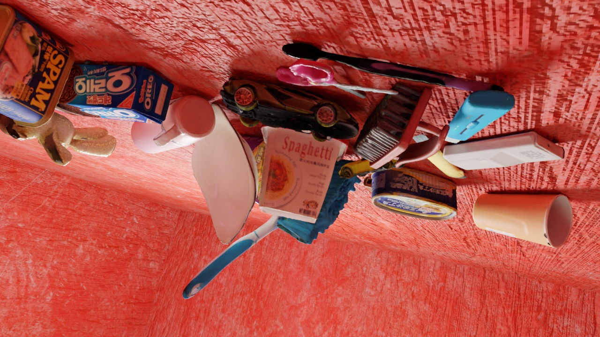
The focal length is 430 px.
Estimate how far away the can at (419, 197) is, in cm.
68.9
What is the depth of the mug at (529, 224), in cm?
66.6
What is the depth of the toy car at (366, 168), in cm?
59.8
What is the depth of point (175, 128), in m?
0.581
